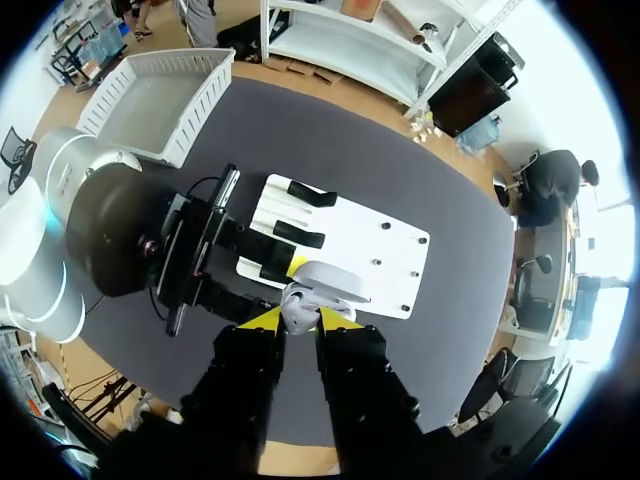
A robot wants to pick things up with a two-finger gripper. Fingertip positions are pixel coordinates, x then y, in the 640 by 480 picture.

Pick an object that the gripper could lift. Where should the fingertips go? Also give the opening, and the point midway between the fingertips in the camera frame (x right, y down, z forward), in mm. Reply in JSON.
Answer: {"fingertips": [[305, 210], [313, 184]], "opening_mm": 42, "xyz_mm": [3, -53, 308]}

